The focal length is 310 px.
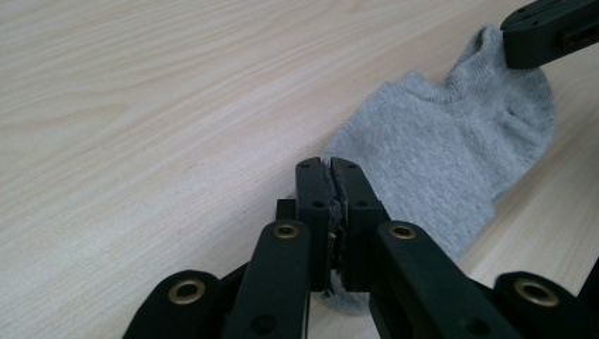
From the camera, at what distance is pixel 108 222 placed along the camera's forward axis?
0.478 ft

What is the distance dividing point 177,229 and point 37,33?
0.578ft

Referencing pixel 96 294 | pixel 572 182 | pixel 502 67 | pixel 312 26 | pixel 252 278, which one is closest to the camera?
pixel 252 278

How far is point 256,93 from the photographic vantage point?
7.98 inches

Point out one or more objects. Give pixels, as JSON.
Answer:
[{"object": "sock", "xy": [442, 160]}]

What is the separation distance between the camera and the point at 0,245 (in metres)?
0.134

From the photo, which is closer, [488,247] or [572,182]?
[488,247]

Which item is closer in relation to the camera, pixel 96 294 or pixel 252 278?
pixel 252 278

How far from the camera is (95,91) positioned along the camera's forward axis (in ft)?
0.608

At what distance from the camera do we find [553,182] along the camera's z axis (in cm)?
20.0

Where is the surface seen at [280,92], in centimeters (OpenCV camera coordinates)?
(-1.3, -5.2, 20.6)

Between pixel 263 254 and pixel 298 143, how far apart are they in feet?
0.417

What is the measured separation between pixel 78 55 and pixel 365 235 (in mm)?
221

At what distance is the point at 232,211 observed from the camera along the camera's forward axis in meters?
0.158

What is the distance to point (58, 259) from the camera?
135mm

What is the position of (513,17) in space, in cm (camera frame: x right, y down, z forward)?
(11.2, -8.0, 16.0)

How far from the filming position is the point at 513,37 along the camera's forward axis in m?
0.149

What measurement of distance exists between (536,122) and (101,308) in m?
0.235
